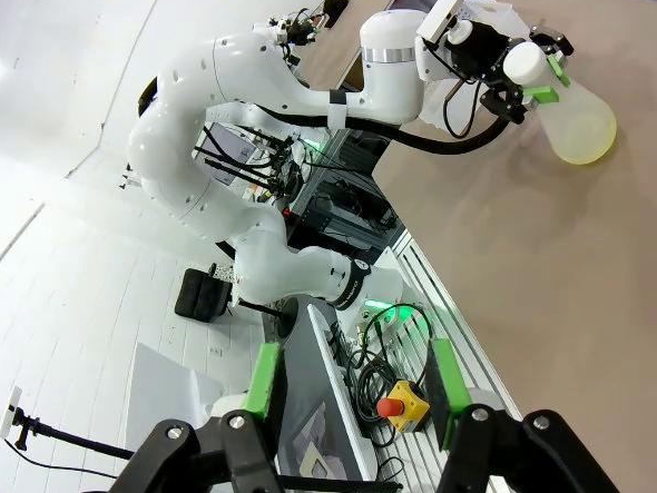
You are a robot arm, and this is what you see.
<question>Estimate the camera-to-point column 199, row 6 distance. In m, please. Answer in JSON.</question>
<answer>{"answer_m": 3.37}</answer>
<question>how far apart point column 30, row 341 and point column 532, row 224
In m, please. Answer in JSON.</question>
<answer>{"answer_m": 2.32}</answer>
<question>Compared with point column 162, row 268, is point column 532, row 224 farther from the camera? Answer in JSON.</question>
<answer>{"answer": false}</answer>
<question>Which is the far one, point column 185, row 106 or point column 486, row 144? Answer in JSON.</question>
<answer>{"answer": "point column 486, row 144"}</answer>
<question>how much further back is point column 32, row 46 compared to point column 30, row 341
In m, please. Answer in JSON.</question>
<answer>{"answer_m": 1.30}</answer>
